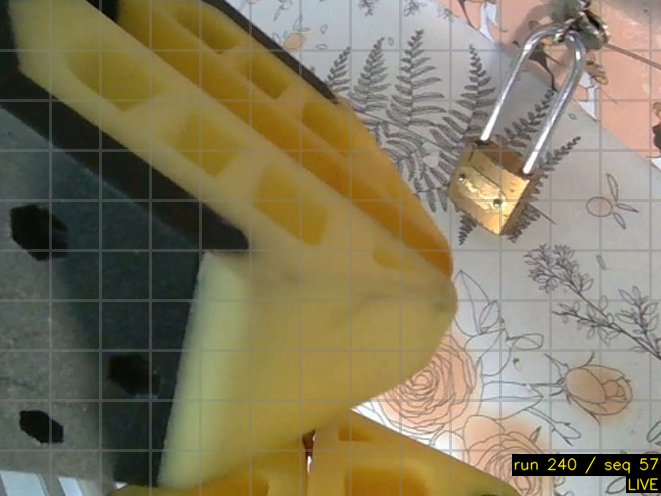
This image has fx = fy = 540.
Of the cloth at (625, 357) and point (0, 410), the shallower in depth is point (0, 410).
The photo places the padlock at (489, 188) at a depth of 19.8 centimeters.
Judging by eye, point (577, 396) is 18.1 centimeters from the camera.
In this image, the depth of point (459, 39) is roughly 25.2 centimeters.
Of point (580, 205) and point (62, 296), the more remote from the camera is point (580, 205).
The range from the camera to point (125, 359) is 5.4 centimeters.
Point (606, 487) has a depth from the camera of 16.9 centimeters.
